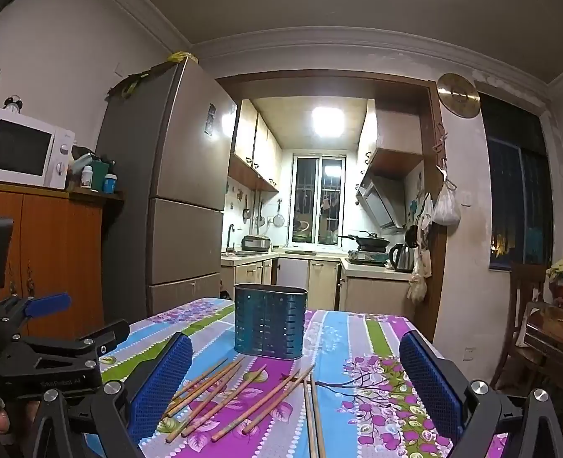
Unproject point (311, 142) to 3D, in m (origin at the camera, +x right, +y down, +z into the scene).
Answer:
(0.417, -1.235, 3.484)

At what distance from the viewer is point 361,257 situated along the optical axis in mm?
2217

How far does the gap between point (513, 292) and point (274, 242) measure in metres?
3.081

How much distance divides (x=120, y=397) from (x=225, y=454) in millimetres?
233

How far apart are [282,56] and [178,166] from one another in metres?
1.226

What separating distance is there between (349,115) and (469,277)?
2.036 meters

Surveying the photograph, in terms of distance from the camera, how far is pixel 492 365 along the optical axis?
114.4 centimetres

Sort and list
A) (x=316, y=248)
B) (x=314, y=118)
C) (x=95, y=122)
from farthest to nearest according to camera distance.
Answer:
(x=316, y=248) → (x=314, y=118) → (x=95, y=122)

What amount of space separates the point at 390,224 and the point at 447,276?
119.3 cm

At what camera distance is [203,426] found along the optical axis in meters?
0.243

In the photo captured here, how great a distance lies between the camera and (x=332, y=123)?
2811mm

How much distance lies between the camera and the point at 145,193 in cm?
95.9

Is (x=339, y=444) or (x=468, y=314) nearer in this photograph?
(x=339, y=444)

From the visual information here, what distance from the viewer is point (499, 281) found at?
119.5 centimetres

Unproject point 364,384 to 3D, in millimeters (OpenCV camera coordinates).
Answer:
(139, 261, 361)

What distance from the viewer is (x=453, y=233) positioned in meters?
1.288

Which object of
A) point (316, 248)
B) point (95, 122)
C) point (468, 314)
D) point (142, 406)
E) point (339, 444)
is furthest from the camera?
point (316, 248)

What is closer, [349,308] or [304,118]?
[349,308]

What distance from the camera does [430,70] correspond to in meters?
1.366

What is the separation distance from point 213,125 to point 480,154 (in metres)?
1.660

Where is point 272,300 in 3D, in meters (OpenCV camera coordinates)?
(-0.017, 0.137, 0.481)

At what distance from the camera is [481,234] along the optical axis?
4.094 ft
